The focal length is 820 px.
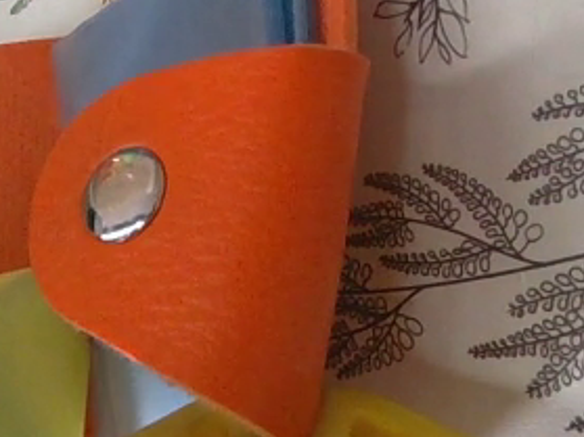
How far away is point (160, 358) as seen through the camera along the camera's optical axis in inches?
2.96

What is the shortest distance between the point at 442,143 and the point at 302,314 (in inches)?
1.38

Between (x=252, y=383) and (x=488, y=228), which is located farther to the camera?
(x=488, y=228)

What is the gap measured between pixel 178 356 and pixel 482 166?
4.6 cm

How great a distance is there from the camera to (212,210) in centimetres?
7.8

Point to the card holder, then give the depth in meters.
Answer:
[208,233], 0.078 meters

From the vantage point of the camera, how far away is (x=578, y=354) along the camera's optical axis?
93 mm

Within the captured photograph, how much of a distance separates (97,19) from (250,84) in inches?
2.16

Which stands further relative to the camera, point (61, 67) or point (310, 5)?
point (61, 67)

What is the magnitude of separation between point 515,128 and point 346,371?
41mm

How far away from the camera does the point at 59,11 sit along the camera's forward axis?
0.162 m

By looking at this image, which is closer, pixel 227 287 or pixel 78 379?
pixel 227 287

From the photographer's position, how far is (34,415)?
109 mm

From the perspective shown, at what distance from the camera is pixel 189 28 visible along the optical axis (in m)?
0.103

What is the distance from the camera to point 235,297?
76 millimetres

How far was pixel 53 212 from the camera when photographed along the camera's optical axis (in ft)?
0.284

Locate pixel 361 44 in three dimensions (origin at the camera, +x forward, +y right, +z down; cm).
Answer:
(11.2, 1.0, -2.4)

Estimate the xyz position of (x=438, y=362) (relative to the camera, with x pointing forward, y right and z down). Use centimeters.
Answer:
(10.5, 1.8, 1.8)
